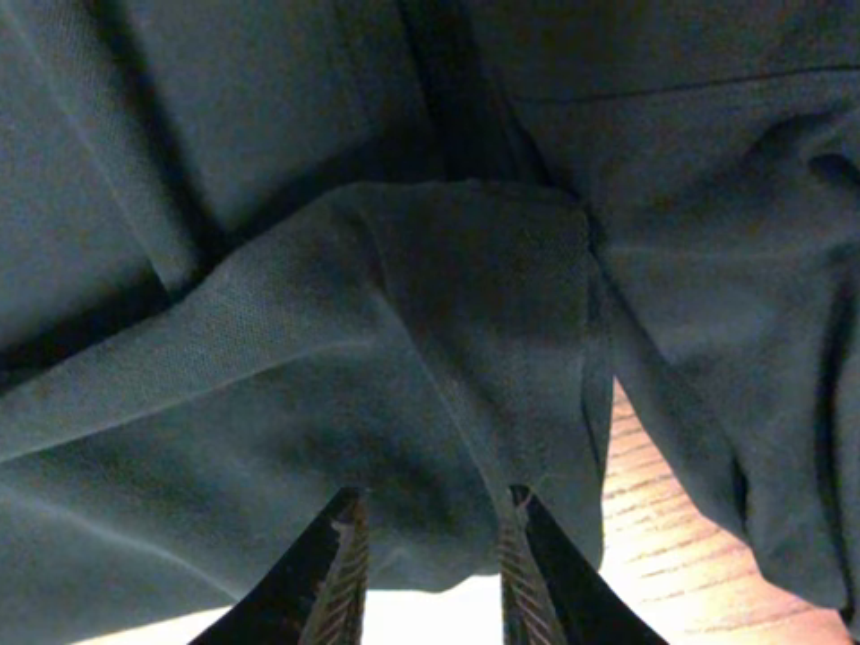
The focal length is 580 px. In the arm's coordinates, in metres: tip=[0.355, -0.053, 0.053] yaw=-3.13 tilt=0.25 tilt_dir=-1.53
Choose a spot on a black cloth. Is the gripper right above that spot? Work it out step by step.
Black cloth: at (203, 330)
Going straight down, the gripper lands at: (437, 427)
Offset right in the image ~ -0.053 m
Offset up in the image ~ 0.026 m
Image right, in the arm's axes = (cos(yaw), sin(yaw)) = (cos(-3.13), sin(-3.13)) = (-1.000, -0.012)
Image up, in the arm's axes = (-sin(yaw), cos(yaw)) = (0.012, -1.000)
Move = offset right * image right + offset up * image up = -0.053 * (-1.000, -0.012) + 0.026 * (0.012, -1.000) = (0.053, -0.025) m
Target = tip + move = (0.355, -0.053) + (0.053, -0.025) = (0.408, -0.078) m
Distance to move = sqrt(0.053**2 + (-0.025)**2) = 0.059 m
Lined up (within 0.02 m)? 0.059 >= 0.02, so no
